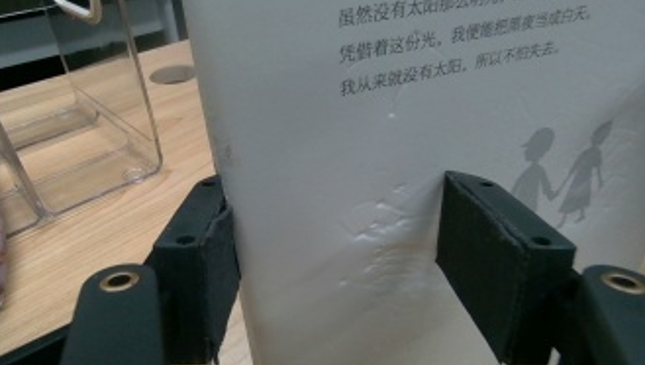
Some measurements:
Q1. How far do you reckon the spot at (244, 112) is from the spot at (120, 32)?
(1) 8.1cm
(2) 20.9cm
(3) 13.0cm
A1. 2

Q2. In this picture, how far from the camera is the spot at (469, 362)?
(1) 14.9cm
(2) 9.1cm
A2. 1

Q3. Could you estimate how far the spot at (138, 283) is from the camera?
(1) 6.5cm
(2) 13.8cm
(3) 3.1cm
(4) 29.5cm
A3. 1

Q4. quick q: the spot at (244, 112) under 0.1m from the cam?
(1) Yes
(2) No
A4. 1

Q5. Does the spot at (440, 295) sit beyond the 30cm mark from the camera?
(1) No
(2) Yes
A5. 1

